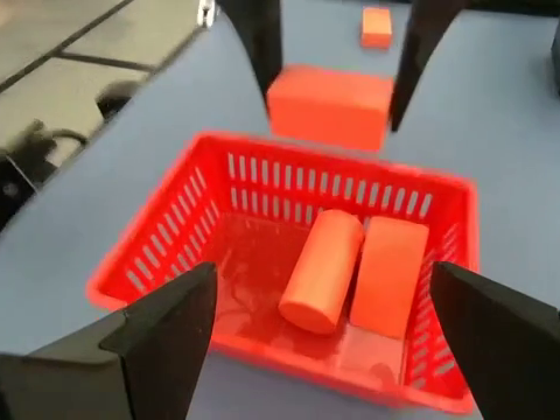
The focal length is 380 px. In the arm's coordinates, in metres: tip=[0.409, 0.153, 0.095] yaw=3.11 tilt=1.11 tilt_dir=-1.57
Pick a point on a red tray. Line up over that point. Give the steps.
Red tray: pixel (228, 215)
Going straight down, the gripper lands at: (322, 379)
Error right in the image: about -0.054 m
Error up in the image: about 0.100 m
Image right, in the arm's axes = (cos(yaw), sin(yaw)) = (cos(3.11), sin(3.11)) = (-1.000, 0.032)
Image up, in the arm's axes = (-sin(yaw), cos(yaw)) = (-0.032, -1.000)
Move = error right * image right + error up * image up = -0.054 * (-1.000, 0.032) + 0.100 * (-0.032, -1.000) = (0.051, -0.102) m
Target = tip + move = (0.409, 0.153) + (0.051, -0.102) = (0.460, 0.051) m
Distance to move = sqrt(0.051^2 + (-0.102)^2) = 0.114 m
Lined up already (within 0.02 m)? 0.114 >= 0.02, so no
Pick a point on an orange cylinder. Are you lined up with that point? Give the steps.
Orange cylinder: pixel (310, 307)
Going straight down, the gripper lands at: (322, 379)
Error right in the image: about -0.004 m
Error up in the image: about 0.024 m
Image right, in the arm's axes = (cos(yaw), sin(yaw)) = (cos(3.11), sin(3.11)) = (-1.000, 0.032)
Image up, in the arm's axes = (-sin(yaw), cos(yaw)) = (-0.032, -1.000)
Move = error right * image right + error up * image up = -0.004 * (-1.000, 0.032) + 0.024 * (-0.032, -1.000) = (0.003, -0.024) m
Target = tip + move = (0.409, 0.153) + (0.003, -0.024) = (0.412, 0.129) m
Distance to move = sqrt(0.003^2 + (-0.024)^2) = 0.024 m
Lined up (within 0.02 m)? 0.024 >= 0.02, so no
